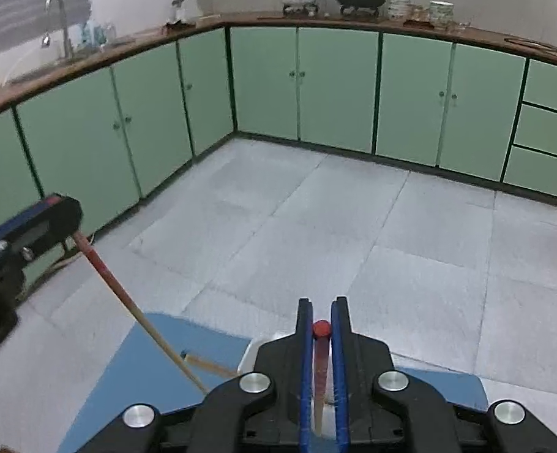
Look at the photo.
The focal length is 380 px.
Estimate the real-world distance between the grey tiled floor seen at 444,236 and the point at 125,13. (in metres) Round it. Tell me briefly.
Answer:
About 2.2m apart.
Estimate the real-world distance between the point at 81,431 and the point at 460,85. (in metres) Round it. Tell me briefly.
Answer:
About 1.9m apart.
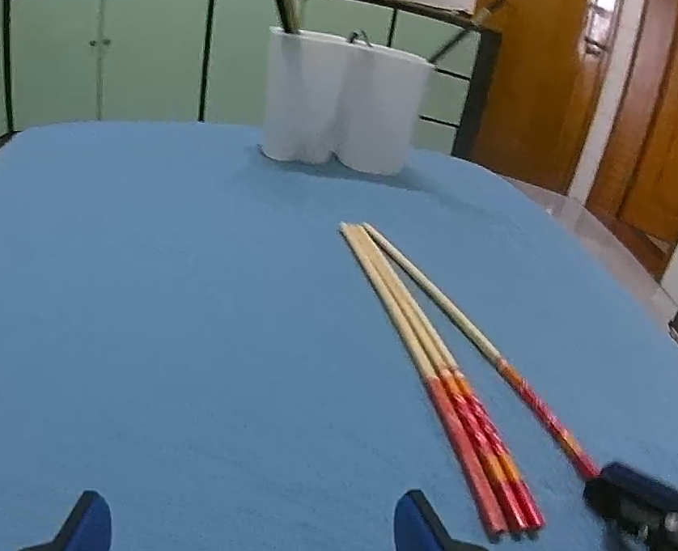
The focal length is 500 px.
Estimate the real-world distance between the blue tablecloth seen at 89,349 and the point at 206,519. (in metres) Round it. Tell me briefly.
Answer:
About 0.1m apart.
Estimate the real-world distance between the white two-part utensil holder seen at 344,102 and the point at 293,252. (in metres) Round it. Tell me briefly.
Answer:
About 0.2m apart.
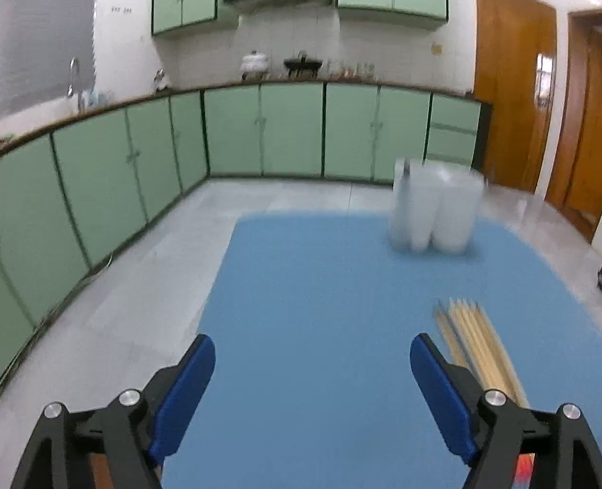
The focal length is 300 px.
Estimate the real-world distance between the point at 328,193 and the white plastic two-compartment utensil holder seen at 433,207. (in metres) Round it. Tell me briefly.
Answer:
About 1.6m apart.
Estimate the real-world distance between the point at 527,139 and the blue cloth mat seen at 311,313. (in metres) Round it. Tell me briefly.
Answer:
About 3.0m apart.
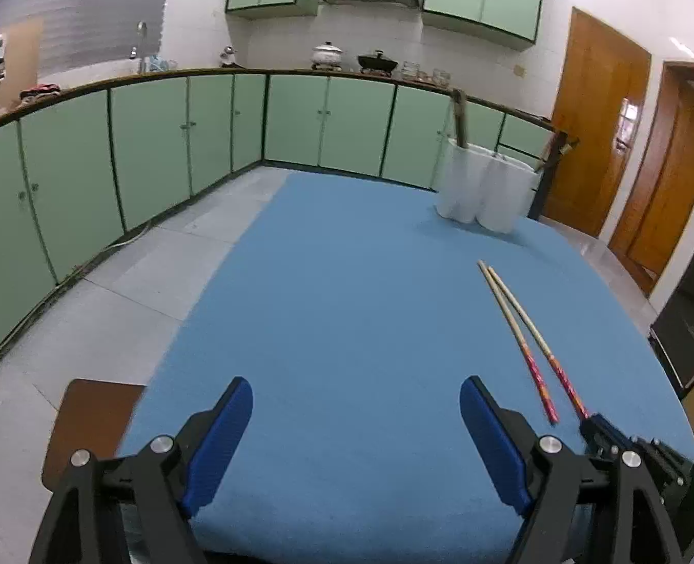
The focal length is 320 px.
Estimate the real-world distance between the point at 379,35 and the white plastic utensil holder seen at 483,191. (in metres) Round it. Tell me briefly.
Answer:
About 2.4m apart.
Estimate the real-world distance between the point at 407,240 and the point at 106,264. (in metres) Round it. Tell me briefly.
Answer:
About 1.3m apart.
